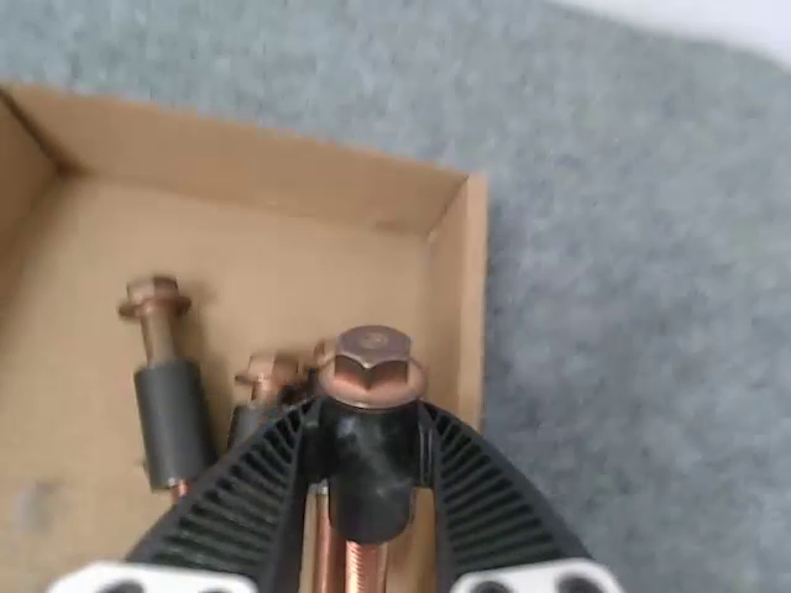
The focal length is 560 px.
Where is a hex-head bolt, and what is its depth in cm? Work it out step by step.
Location: (155, 302)
Endpoints: (139, 278), (177, 348)
Apparent size = √((177 - 139)² + (348 - 278)²) = 80 px
Real size ≈ 2.4 cm
Distance from the camera = focal length · real size / apparent size = 560 · 2.4 / 80 = 16.8 cm
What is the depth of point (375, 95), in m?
0.218
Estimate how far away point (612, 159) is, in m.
0.222
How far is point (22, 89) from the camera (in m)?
0.159
